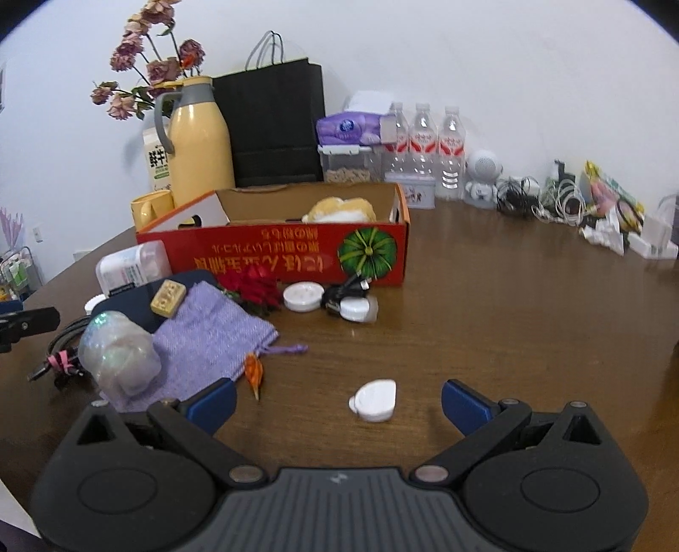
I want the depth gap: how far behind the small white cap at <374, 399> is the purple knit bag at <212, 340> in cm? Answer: 5.8 centimetres
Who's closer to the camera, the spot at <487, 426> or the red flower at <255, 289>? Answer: the spot at <487, 426>
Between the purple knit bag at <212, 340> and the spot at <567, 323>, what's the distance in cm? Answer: 33.8 centimetres
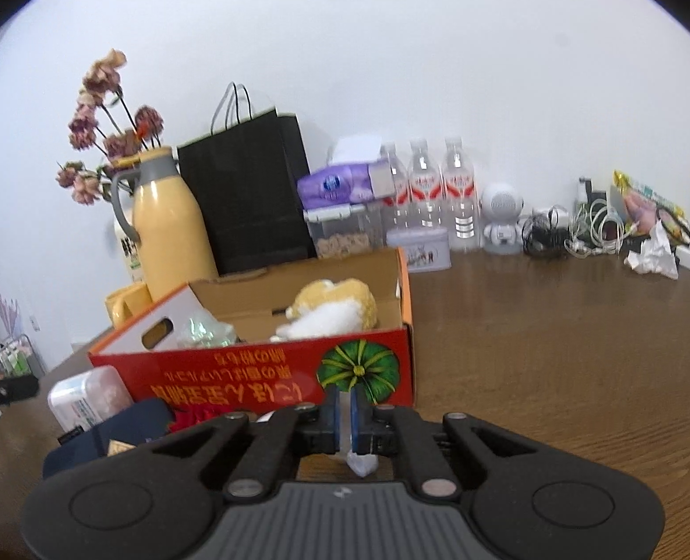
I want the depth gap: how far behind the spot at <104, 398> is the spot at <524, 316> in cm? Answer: 11.0 centimetres
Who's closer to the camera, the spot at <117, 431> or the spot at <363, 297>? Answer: the spot at <117, 431>
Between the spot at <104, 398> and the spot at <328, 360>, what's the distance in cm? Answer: 21.0 centimetres
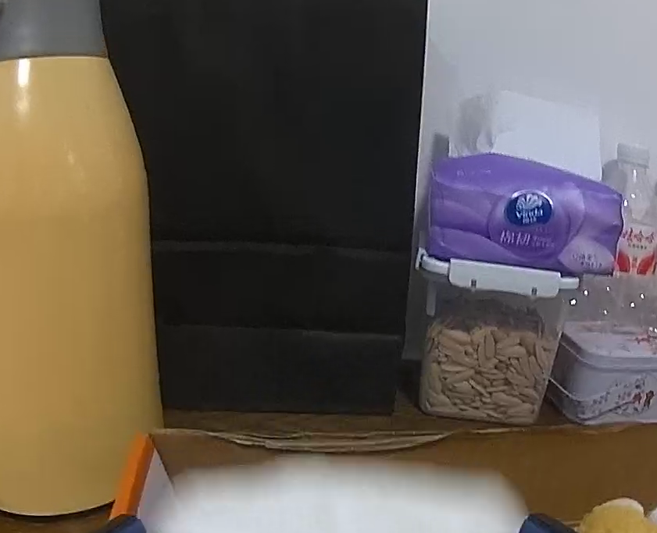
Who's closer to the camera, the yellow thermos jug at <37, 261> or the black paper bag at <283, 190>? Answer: the yellow thermos jug
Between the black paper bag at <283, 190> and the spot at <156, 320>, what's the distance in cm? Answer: 13.3 centimetres
